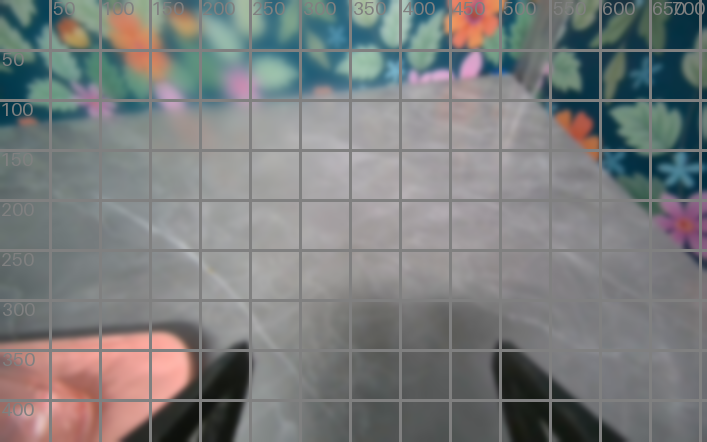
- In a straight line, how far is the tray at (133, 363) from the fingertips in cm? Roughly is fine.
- 17 cm.
